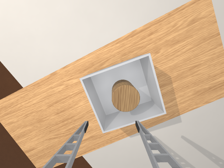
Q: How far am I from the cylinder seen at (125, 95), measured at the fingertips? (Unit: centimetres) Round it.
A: 7 cm
